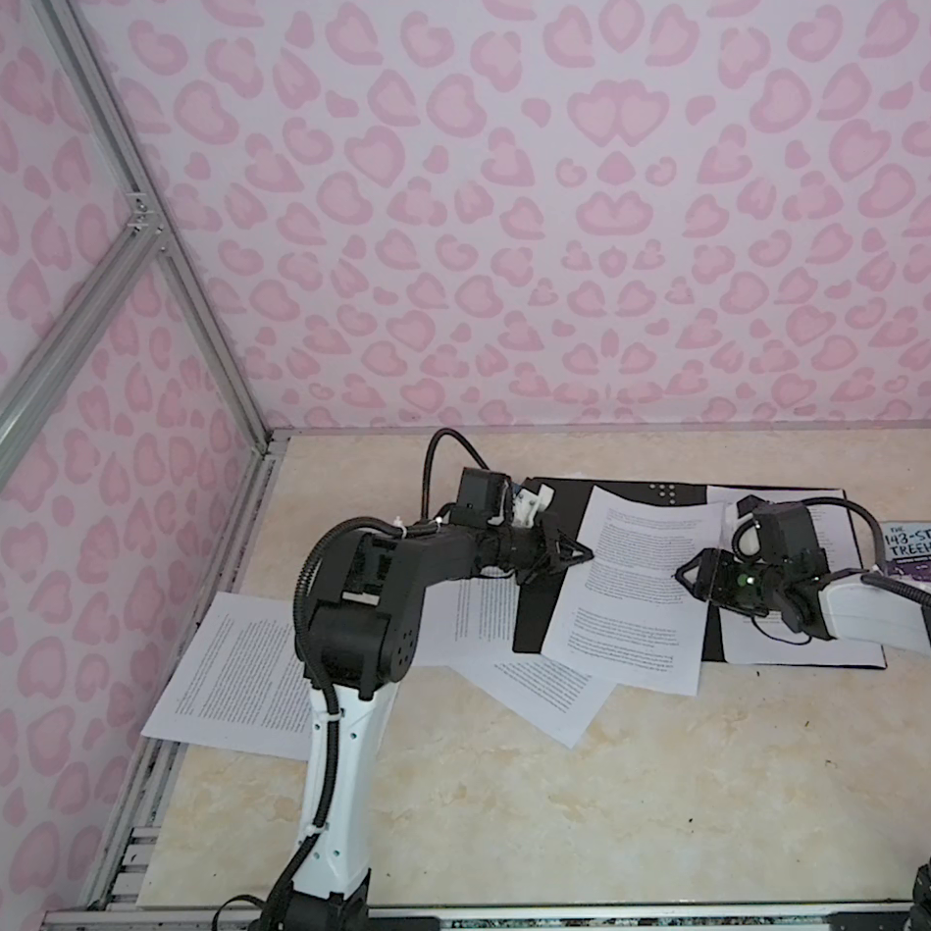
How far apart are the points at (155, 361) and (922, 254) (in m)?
1.06
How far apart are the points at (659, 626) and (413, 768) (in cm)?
35.7
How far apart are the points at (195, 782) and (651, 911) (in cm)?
54.9
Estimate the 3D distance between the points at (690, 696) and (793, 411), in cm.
56.4
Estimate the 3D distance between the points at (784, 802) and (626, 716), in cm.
20.6
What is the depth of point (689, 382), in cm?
120.3
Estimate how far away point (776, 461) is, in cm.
120.1
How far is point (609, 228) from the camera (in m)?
1.00
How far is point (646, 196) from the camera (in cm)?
97.2
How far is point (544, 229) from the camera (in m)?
1.00
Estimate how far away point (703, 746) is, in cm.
89.4
